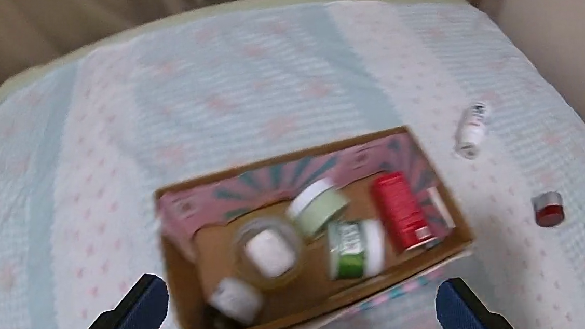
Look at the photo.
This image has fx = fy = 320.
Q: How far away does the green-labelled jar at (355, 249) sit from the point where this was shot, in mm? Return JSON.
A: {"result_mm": 341}
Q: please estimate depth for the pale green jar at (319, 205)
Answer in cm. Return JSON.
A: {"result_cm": 37.6}
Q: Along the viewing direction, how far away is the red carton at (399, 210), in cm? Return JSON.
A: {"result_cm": 39.8}
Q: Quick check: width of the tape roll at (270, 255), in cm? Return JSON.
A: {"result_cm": 8.7}
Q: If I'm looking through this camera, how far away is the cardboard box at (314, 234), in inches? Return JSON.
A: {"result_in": 14.8}
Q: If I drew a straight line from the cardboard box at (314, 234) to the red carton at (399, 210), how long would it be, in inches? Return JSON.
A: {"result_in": 4.6}
